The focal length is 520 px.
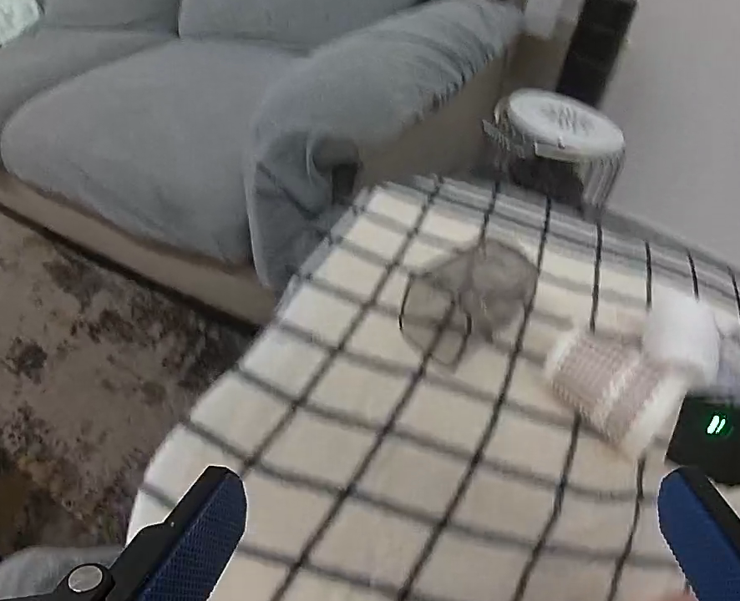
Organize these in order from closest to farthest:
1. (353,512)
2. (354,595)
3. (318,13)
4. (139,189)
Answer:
1. (354,595)
2. (353,512)
3. (139,189)
4. (318,13)

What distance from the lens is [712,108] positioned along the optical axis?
1.050 meters

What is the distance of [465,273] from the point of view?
352 mm

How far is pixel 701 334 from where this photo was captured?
34.2 centimetres

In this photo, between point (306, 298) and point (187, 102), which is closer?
point (306, 298)

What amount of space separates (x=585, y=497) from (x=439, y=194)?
35.2 centimetres

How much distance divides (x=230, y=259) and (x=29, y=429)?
54.0cm

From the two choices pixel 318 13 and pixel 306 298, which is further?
pixel 318 13

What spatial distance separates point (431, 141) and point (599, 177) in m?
0.277

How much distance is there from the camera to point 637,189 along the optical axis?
129.2 centimetres

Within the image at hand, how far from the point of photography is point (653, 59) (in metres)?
1.054

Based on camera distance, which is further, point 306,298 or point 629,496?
point 306,298

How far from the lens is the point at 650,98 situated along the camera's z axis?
1.122m

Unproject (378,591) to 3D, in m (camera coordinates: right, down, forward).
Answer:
(0.000, 0.160, 0.252)

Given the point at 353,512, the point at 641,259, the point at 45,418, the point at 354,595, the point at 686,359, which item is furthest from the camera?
the point at 45,418

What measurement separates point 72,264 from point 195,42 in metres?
0.615

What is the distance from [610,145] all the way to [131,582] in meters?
0.724

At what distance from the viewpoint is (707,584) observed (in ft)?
0.226

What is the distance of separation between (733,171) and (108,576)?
1.518 metres

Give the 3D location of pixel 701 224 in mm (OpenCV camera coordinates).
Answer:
(946, -234, 1255)

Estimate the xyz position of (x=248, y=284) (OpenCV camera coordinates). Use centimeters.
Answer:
(-18.1, -2.5, 75.0)

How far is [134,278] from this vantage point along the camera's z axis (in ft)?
3.556

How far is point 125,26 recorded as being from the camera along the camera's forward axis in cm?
123.9
